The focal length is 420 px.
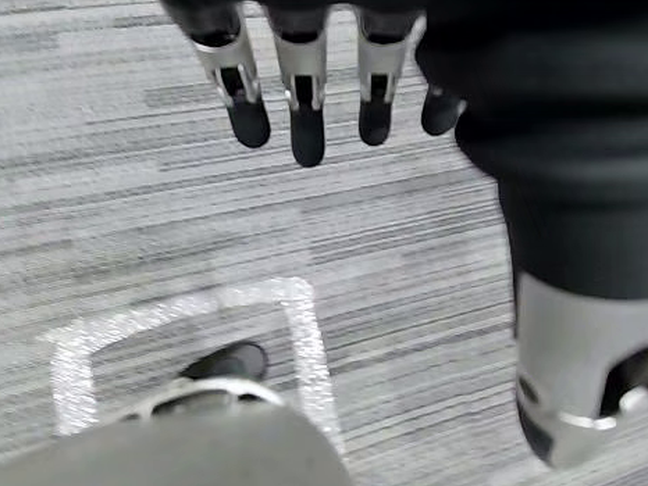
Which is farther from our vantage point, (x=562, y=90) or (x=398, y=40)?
(x=398, y=40)

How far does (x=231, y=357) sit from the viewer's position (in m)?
0.537

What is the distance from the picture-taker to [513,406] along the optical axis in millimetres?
592

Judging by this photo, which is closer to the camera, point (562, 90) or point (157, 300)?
point (562, 90)

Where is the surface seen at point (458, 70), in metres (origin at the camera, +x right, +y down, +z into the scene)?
(0.018, -0.023, 0.054)

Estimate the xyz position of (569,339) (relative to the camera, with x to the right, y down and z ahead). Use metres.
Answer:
(0.035, 0.014, 0.059)

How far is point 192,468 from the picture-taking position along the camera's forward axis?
0.165 meters

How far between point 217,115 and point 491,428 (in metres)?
0.578

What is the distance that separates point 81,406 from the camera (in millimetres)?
522

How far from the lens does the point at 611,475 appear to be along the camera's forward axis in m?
0.607

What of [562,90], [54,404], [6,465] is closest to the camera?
[562,90]

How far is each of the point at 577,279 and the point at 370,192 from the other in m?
0.555

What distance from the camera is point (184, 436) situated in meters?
0.180

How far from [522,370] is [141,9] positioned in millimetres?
681

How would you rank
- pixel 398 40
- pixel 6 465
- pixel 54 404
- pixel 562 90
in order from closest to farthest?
pixel 562 90, pixel 398 40, pixel 6 465, pixel 54 404

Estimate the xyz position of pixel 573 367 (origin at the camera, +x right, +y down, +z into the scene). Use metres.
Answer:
(0.037, 0.018, 0.061)

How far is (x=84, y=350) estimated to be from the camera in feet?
1.735

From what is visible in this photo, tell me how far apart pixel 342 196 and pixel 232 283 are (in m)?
0.191

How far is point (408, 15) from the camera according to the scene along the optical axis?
0.102m

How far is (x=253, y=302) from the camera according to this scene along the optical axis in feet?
1.832

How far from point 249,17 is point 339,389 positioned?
0.542m

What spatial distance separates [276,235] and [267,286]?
2.74 inches

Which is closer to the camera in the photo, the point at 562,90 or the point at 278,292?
the point at 562,90
